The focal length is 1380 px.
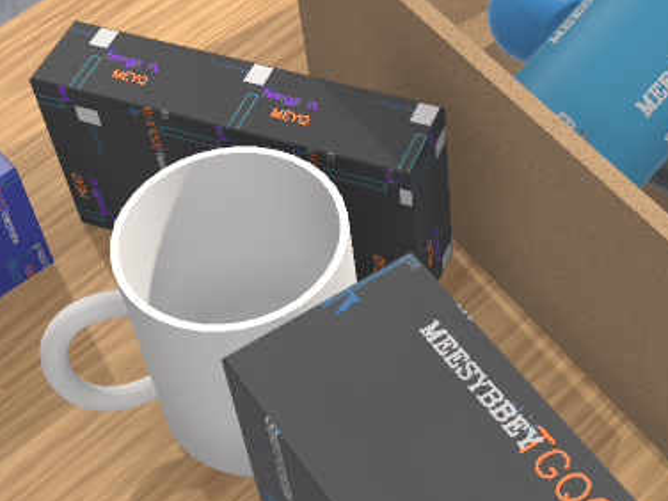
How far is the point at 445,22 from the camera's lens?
53.0cm

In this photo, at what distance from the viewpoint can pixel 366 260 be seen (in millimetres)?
574

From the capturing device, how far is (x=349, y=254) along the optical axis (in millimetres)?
500

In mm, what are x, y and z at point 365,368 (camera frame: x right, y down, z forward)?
(8, 29, 336)

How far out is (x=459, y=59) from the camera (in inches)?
20.54

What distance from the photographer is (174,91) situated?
1.837 ft

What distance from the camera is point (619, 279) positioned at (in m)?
0.50

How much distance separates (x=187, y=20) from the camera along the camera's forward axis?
728 mm

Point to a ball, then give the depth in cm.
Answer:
(530, 7), 57.1 cm

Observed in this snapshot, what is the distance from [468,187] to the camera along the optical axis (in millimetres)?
574
